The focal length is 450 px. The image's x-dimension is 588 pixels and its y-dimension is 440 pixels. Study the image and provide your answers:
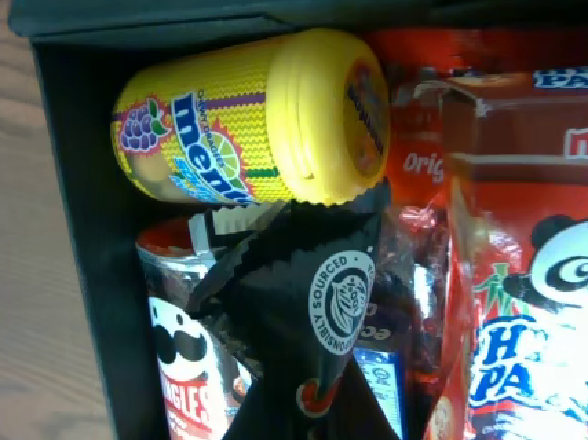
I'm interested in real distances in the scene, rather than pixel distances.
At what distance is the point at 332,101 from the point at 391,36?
40 millimetres

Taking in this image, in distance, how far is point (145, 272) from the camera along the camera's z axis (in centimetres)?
17.6

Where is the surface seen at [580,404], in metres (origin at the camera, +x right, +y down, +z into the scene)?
(0.070, 0.045, 0.106)

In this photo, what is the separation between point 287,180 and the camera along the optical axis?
13.4cm

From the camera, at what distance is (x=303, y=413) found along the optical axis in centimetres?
6.4

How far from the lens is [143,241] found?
17.4 cm

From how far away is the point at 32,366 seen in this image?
1.019 ft

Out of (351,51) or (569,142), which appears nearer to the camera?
(569,142)

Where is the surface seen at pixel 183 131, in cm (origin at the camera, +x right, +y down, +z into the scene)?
(-3.5, -2.9, 14.4)

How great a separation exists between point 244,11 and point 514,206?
79 mm

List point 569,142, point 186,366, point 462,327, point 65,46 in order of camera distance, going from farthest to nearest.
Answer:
point 186,366, point 65,46, point 462,327, point 569,142

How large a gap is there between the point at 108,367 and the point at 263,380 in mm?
127

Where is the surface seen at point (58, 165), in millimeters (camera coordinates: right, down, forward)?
(-78, -18, 149)

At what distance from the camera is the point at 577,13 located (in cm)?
10.7

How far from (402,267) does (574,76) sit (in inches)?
3.48

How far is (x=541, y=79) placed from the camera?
0.299 ft

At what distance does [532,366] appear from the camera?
0.349 ft

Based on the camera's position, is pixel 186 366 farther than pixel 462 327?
Yes

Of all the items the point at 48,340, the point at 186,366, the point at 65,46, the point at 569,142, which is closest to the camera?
the point at 569,142

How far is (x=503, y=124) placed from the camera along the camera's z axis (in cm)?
8.8

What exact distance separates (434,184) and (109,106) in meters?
0.12

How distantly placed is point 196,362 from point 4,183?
0.18 metres

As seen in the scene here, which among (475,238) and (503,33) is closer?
(475,238)
